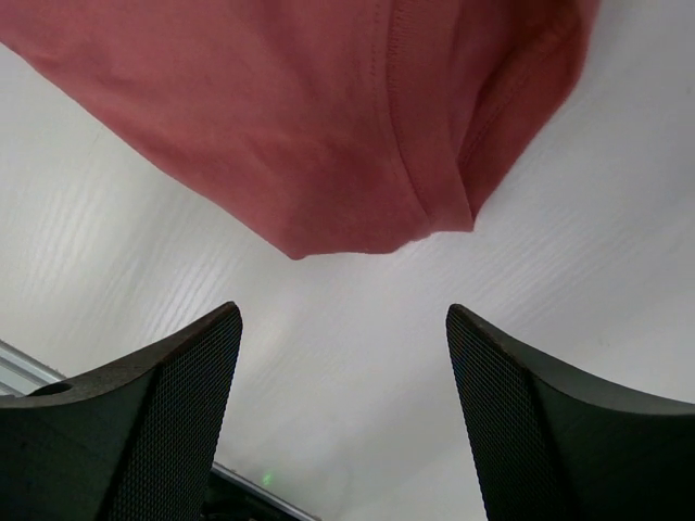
Prompt: Should you shift left or right to be lined up with the salmon t-shirt near (305,109)? Answer in a sentence.
Response: For the salmon t-shirt near (305,109), it's left.

Prompt: Does the TCP fall short of the salmon t-shirt near (305,109) after 100mm along its heading? Reply YES or NO.
Response: NO

